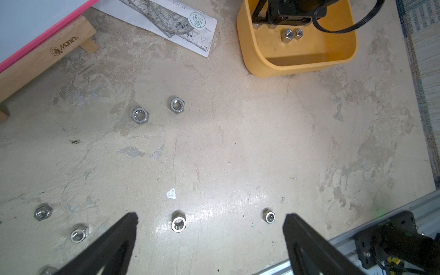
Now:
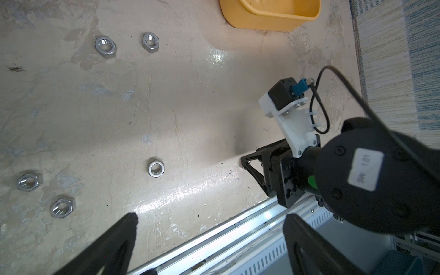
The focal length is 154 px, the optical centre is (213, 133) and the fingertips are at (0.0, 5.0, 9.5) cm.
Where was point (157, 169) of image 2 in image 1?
[179, 223]
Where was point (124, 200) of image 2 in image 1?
[150, 252]
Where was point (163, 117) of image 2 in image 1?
[187, 172]
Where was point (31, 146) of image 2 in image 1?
[82, 203]
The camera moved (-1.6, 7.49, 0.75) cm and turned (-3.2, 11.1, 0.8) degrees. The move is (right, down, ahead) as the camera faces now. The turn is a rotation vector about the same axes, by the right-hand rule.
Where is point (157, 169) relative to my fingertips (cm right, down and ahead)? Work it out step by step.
Match in image 1: (179, 223)
Lens distortion: small, but non-square pixels can throw off triangulation
Depth ≈ 24.7 cm
Right of the camera ≈ -9.0 cm
Down from the camera ≈ 5.4 cm
From the fingertips = (right, down, depth) - fingertips = (-9.0, 5.4, 24.7) - (0.0, 5.0, 9.5) = (-9.0, 0.4, 15.2) cm
Between the fingers? no
